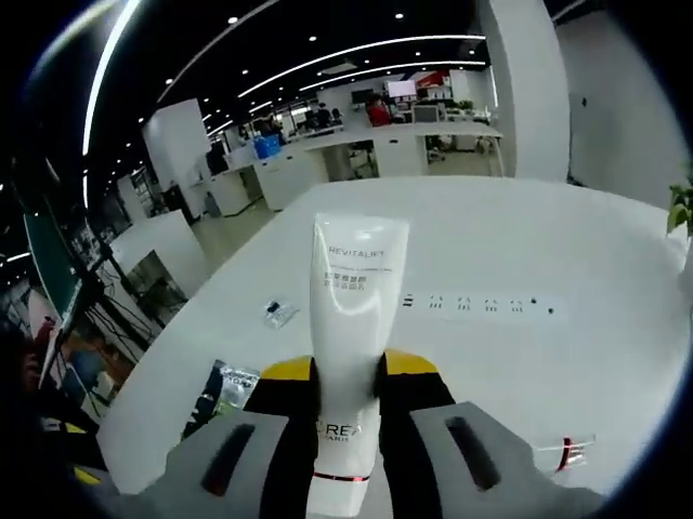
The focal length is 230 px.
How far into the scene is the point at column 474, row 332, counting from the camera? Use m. Somewhere near 0.250 meters.
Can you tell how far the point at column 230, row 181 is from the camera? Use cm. I'd estimate 308.8 centimeters.
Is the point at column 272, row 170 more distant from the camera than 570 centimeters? No
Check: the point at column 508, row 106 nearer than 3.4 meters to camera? Yes
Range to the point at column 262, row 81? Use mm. 3953 millimeters.
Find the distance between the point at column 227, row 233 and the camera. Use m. It's about 2.809 meters away.
